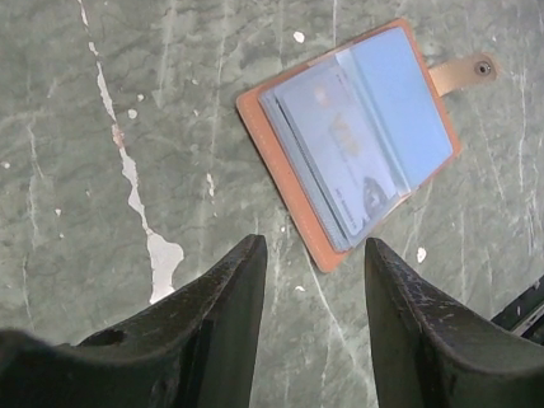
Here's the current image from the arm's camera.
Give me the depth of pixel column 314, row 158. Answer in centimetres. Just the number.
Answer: 26.1
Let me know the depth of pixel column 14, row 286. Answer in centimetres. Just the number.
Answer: 19.3
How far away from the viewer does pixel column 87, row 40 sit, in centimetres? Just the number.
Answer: 21.5
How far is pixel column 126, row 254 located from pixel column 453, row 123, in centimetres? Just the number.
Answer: 25.8
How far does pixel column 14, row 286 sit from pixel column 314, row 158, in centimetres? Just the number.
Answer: 14.6
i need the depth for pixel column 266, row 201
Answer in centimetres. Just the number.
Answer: 25.9
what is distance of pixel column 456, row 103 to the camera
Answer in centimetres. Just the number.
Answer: 36.7
